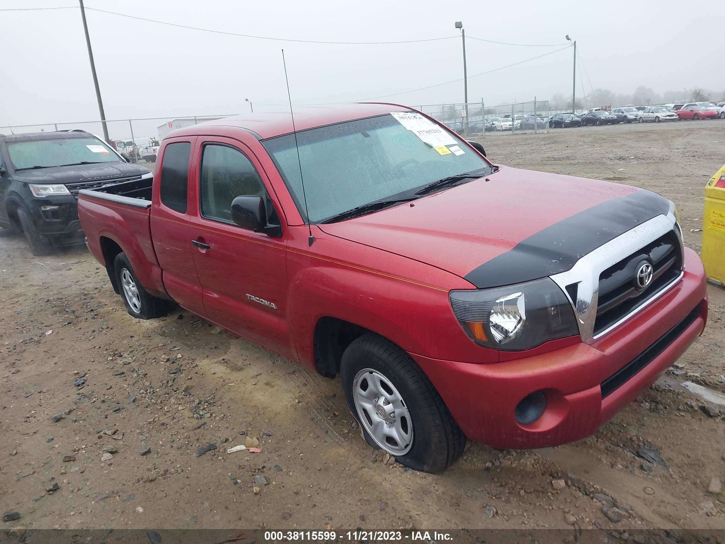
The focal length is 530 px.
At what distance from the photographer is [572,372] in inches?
87.5

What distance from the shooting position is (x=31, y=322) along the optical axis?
228 inches

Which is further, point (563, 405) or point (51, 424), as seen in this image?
point (51, 424)

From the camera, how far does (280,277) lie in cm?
317

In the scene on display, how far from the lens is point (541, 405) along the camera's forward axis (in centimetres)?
233

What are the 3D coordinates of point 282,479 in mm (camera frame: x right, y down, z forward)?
(-442, 1143, 2938)

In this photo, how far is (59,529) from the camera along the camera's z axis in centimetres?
274

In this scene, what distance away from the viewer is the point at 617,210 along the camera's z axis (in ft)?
9.11

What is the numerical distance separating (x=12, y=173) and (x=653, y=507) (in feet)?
32.8

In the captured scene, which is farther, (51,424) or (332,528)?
(51,424)

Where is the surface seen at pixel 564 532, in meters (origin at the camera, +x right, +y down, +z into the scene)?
(0.90, 1.16, 2.37)

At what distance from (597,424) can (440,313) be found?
2.80ft

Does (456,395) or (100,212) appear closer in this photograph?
(456,395)

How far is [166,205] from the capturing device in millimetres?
4203

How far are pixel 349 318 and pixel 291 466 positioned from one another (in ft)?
3.26

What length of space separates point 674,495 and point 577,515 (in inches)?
19.1

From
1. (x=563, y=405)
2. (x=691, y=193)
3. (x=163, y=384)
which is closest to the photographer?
(x=563, y=405)

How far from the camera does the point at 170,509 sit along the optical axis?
2.79 m

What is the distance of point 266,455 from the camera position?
3.17 meters

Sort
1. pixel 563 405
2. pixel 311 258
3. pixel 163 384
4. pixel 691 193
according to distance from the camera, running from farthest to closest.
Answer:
1. pixel 691 193
2. pixel 163 384
3. pixel 311 258
4. pixel 563 405

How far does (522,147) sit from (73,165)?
16707 mm

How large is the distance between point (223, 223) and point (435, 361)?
1908 millimetres

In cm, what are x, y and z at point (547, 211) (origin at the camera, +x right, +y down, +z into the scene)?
(97, -32, 279)
